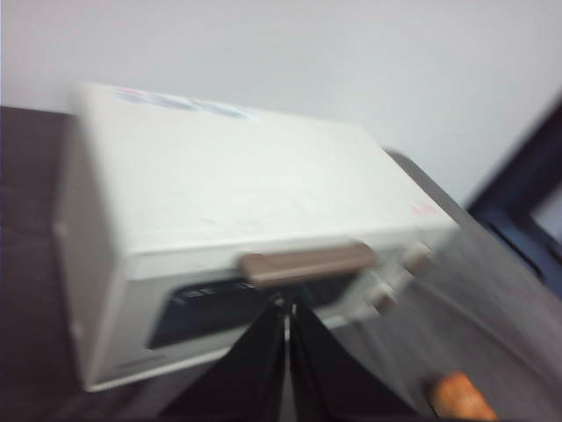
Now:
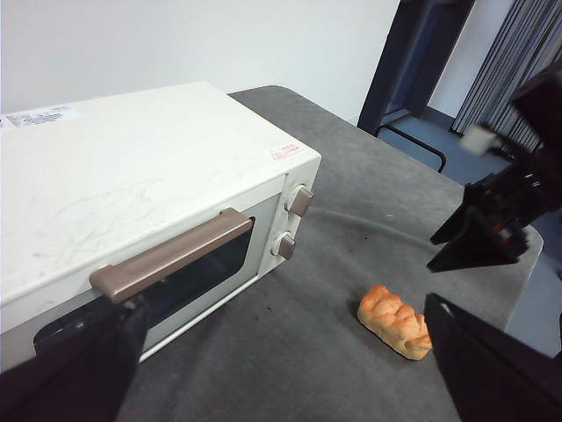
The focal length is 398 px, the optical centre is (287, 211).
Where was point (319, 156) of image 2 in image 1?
[452, 224]
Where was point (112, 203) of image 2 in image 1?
[271, 200]
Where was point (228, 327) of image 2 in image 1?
hidden
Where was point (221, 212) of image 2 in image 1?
[355, 243]
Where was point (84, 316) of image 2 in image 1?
[218, 290]
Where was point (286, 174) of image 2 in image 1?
[418, 229]
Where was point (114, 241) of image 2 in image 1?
[268, 232]
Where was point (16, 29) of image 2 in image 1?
[213, 33]
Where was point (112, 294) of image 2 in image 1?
[255, 277]
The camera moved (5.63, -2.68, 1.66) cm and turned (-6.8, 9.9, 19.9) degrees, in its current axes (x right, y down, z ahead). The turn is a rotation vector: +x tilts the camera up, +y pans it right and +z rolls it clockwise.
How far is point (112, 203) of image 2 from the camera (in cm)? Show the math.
Match in image 1: (271, 200)
Lens distortion: small
With the camera's turn undone = (271, 200) rotated by (6.8, -9.9, -19.9) degrees = (191, 171)
Disparity in x = 191 - 112 = 79 px
Pixels from centre = 191 - 287 = -96 px
Depth = (focal length · move right - pixels from centre · move ahead) / disparity = (398 · 5.63 - (-96) · 1.66) / 79 = (2240.74 - (-159.36)) / 79 = 2400.1 / 79 = 30.4 cm
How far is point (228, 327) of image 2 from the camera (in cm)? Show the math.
Match in image 1: hidden, so can't triangulate
Depth by eye ≈ 49.3 cm
